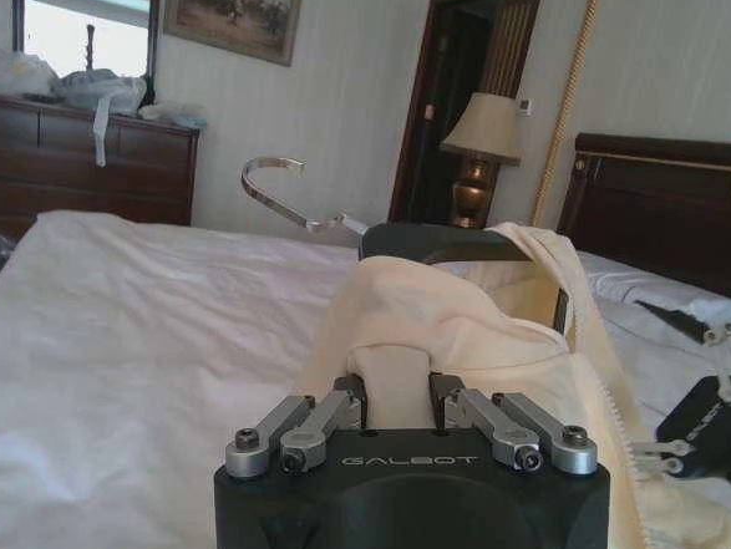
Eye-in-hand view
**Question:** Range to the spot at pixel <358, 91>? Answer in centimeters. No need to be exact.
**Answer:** About 360 centimeters.

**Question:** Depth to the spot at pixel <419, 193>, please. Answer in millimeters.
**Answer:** Its depth is about 3895 millimeters.

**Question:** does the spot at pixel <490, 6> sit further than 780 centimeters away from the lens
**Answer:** No.

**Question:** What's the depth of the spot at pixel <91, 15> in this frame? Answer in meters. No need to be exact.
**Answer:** 2.76 meters, roughly.

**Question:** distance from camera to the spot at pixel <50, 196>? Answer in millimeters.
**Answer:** That's 2561 millimeters.

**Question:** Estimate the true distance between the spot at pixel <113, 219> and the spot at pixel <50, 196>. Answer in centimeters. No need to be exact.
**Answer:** Roughly 152 centimeters.

